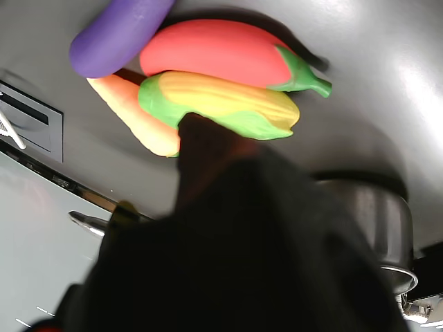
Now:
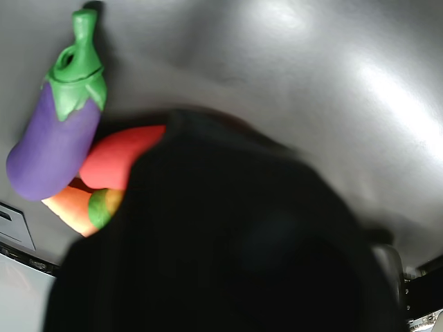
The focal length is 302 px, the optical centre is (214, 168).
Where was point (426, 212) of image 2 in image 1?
[439, 172]
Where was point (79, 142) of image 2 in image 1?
[153, 17]
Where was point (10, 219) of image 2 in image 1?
[47, 123]
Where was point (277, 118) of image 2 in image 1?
[315, 30]
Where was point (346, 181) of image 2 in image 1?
[369, 108]
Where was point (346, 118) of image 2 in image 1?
[370, 42]
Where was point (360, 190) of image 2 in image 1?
[381, 122]
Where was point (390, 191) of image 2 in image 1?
[407, 133]
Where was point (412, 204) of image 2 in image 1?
[427, 156]
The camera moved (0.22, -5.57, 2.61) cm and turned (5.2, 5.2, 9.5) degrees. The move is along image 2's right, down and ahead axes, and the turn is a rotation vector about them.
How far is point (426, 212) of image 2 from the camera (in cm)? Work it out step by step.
Match in image 1: (439, 172)
Lens distortion: too large to triangulate
Estimated depth ≈ 23.3 cm
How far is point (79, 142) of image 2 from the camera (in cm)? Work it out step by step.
Match in image 1: (153, 17)
Lens distortion: too large to triangulate
Estimated depth ≈ 13.6 cm
